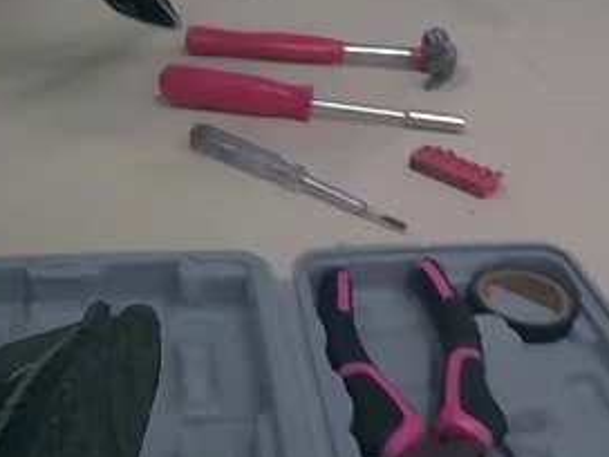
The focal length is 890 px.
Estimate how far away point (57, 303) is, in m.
0.329
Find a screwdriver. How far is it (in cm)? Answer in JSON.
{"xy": [216, 144], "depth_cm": 45.9}
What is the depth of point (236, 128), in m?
0.491
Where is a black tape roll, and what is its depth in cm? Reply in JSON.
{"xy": [540, 301], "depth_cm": 36.2}
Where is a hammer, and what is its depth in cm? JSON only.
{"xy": [435, 57], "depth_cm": 58.3}
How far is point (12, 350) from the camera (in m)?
0.076
